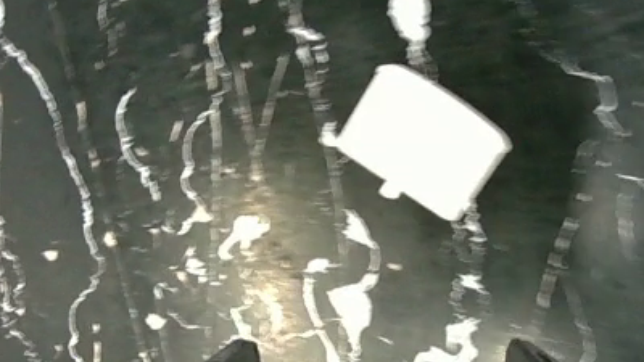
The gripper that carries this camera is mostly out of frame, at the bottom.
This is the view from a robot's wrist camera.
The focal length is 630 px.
Seen from the wrist camera, the small white square cover seen at 435,148 is offset from the fingertips by 0.017 m to the right.
The along-axis distance from the fingertips to the small white square cover seen at 435,148 works out to 0.094 m.
